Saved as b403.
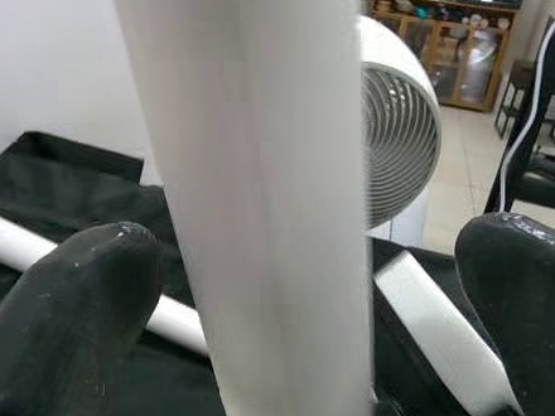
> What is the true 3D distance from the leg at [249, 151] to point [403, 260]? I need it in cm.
8.4
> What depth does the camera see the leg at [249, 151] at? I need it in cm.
7.4
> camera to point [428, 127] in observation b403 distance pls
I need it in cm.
57.7
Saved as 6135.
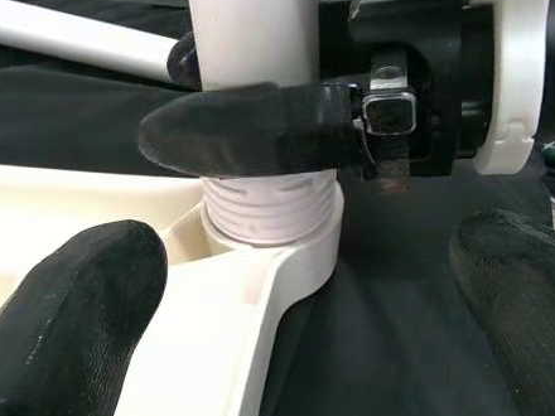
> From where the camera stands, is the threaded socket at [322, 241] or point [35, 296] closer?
point [35, 296]
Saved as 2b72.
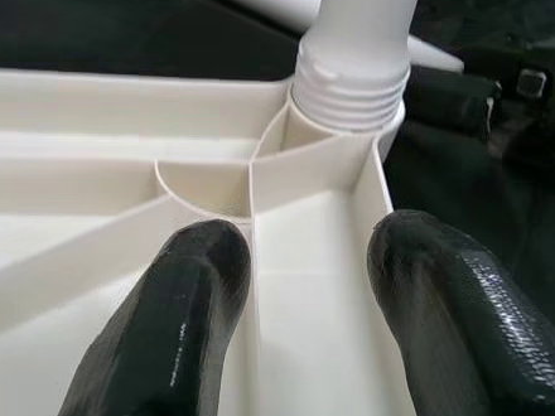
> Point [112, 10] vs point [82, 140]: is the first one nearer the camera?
No.
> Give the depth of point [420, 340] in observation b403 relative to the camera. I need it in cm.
12.9
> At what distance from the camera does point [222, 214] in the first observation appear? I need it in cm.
8.1
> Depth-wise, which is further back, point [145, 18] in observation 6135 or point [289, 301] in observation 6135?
point [145, 18] in observation 6135
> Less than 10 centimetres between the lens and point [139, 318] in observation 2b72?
Yes.
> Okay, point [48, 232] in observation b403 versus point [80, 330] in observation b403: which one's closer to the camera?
point [80, 330] in observation b403
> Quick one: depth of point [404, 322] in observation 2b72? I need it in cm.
8.7
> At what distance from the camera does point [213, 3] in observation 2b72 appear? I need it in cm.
28.6
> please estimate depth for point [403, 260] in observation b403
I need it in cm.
14.4
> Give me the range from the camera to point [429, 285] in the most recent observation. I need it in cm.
7.4
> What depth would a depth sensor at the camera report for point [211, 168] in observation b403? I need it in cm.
7.7
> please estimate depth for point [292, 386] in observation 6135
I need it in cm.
17.0
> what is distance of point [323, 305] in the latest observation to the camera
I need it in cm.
16.7
